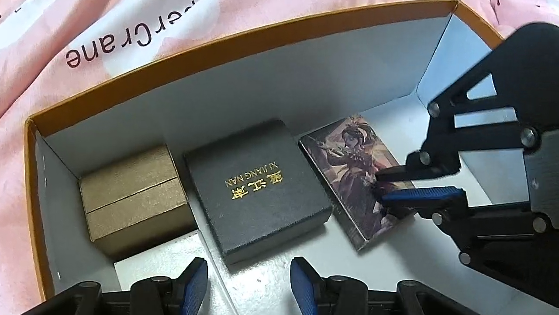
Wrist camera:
the black box at (257,193) broader than 5 cm
Answer yes or no. Answer: yes
Find the distance between the gold box at (134,197) and the camera. Answer: The depth is 17.6 cm.
What's the 3D distance the picture card box at (353,180) to the black box at (257,193)? Answer: 6.4 cm or so.
